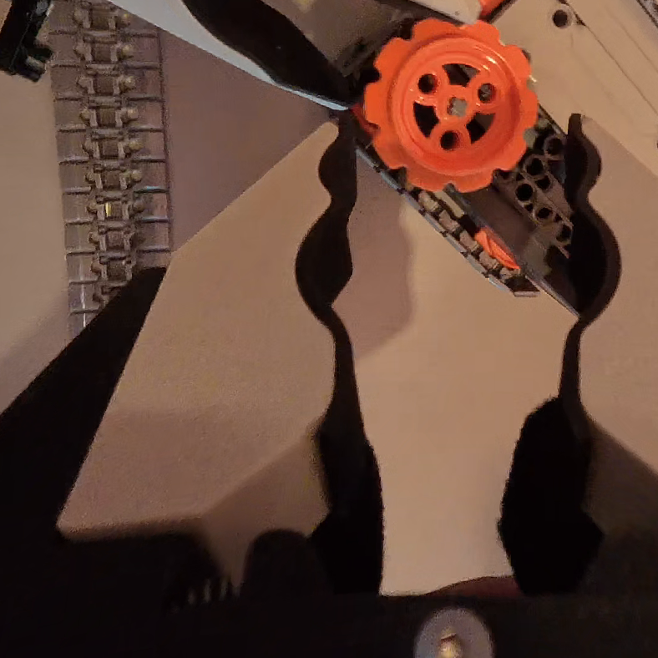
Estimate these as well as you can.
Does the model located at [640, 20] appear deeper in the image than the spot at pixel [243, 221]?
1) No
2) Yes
2
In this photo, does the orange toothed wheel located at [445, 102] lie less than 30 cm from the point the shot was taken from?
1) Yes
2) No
1
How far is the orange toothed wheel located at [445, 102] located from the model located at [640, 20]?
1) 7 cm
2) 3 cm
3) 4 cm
1
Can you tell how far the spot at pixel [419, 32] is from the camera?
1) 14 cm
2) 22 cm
1
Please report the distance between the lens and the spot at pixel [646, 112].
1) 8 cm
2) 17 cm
2
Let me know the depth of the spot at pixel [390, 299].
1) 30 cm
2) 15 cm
1
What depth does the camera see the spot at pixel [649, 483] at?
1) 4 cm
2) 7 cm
2
